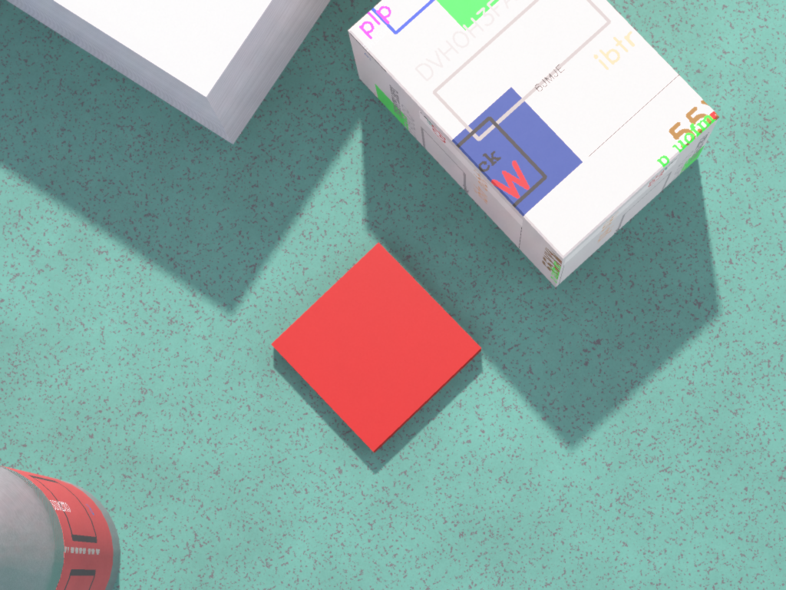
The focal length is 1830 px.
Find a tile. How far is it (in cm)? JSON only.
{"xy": [376, 347], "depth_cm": 72.3}
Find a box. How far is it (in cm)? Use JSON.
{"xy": [536, 112], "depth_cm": 67.4}
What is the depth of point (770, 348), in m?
0.724
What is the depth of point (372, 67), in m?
0.699
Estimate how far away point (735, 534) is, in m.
0.714
